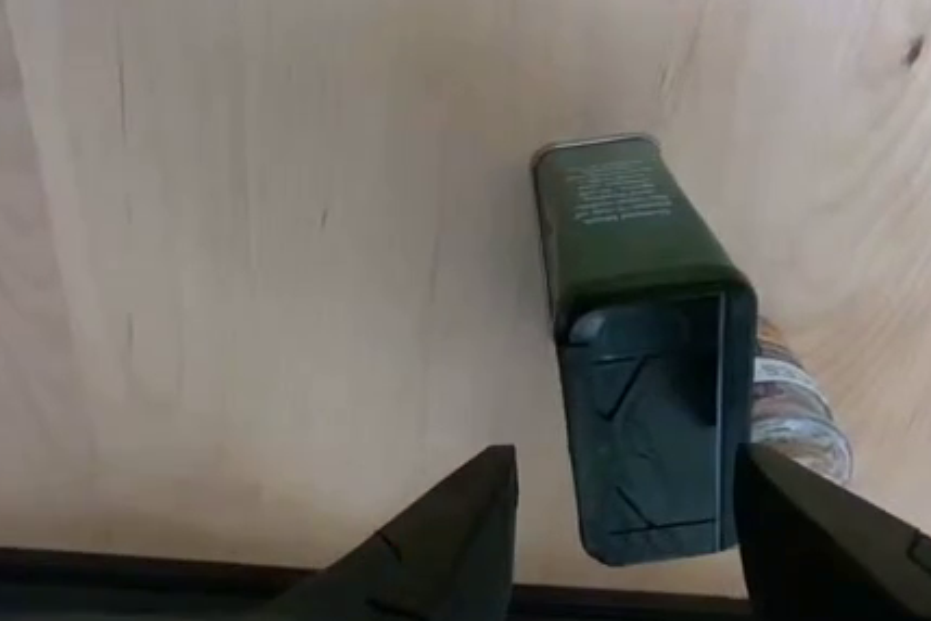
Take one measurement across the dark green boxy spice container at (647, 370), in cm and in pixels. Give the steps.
Real size ≈ 3.0 cm
Opposite edges: (558, 359), (756, 332)
Size in the image = √((756 - 558)² + (359 - 332)²) = 200 px
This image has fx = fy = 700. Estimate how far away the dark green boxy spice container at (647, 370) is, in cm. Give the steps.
Depth = focal length · real size / size in the image = 700 · 3.0 / 200 = 10.5 cm
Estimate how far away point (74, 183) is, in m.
0.166
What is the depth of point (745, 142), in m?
0.174
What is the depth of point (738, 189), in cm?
18.0
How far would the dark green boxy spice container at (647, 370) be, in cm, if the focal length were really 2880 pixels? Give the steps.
Depth = focal length · real size / size in the image = 2880 · 3.0 / 200 = 43.2 cm
